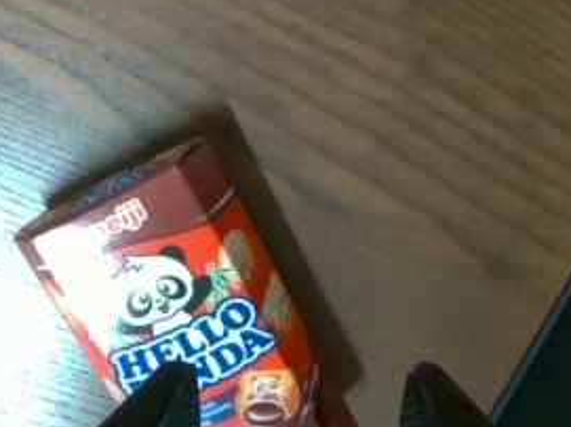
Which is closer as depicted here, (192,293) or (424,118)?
(192,293)

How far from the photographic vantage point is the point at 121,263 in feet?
0.791

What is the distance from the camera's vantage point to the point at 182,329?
0.824 feet

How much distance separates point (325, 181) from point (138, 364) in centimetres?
10.2

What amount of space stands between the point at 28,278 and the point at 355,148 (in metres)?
0.143

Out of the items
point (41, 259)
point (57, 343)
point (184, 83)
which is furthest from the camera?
point (57, 343)

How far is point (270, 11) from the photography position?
0.854ft

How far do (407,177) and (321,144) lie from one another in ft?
0.131

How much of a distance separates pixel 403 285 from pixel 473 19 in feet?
0.381

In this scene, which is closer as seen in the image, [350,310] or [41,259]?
[41,259]

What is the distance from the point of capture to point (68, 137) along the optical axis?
26.6 cm

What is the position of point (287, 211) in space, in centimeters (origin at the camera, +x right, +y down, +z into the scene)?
(0.1, -0.1, 28.5)

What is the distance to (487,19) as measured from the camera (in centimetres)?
27.1

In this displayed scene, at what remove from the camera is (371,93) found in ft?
0.901

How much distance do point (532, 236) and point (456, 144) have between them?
2.22 inches

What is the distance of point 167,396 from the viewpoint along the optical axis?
82mm

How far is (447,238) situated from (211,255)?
11.0 centimetres

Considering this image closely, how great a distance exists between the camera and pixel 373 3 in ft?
0.865

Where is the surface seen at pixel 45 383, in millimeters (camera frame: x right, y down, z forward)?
(-101, 71, 296)

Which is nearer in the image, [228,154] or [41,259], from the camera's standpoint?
[41,259]

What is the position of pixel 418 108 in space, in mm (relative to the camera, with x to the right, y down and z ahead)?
(55, -44, 279)

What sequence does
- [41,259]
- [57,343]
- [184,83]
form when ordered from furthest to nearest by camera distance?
[57,343] → [184,83] → [41,259]

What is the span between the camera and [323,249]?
0.292 metres
